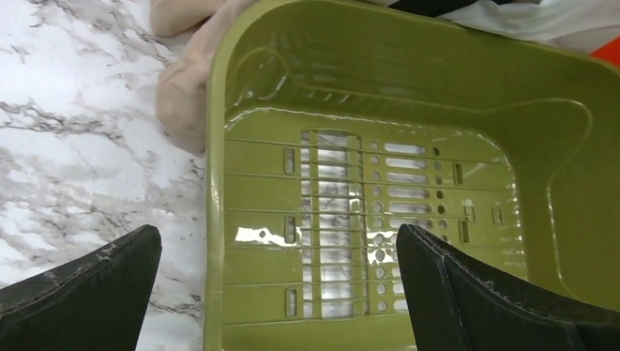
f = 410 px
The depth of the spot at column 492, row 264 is 441 millimetres.
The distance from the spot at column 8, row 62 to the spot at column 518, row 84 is 443 millimetres.
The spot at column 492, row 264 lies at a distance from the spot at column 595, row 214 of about 108 millimetres.
